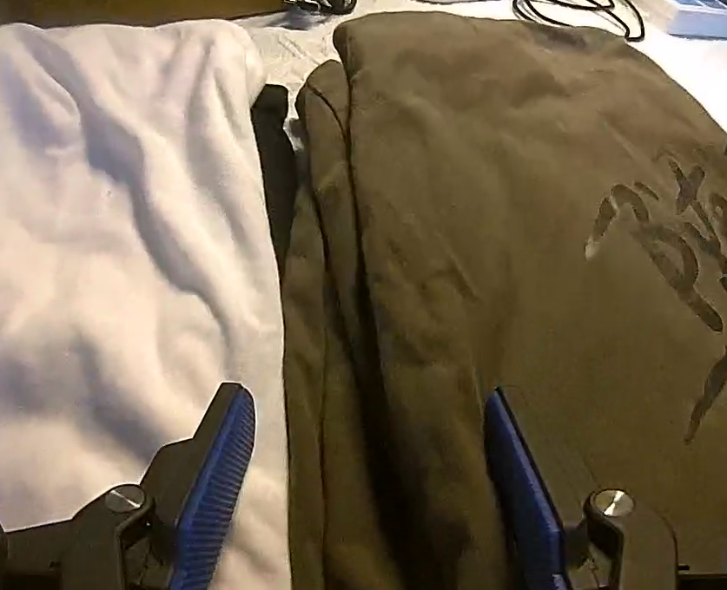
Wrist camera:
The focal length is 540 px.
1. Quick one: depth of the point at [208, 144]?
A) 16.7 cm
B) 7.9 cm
A) 16.7 cm
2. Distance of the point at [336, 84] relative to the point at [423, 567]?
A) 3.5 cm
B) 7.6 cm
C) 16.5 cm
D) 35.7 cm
C) 16.5 cm
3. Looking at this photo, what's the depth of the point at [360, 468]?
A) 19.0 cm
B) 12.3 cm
B) 12.3 cm
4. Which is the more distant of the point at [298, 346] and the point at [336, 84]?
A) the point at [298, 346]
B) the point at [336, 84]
B) the point at [336, 84]
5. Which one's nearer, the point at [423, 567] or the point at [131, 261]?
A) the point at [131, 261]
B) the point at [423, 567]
B) the point at [423, 567]
